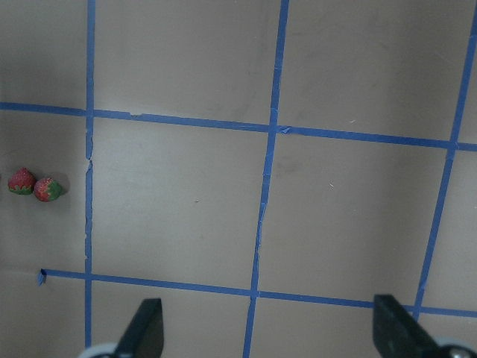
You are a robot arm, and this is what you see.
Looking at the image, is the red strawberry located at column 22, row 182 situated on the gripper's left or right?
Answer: Left.
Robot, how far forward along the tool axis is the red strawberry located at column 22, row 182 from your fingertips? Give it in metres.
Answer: 0.298 metres.
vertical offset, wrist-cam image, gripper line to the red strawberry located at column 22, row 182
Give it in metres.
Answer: 0.023 metres up.
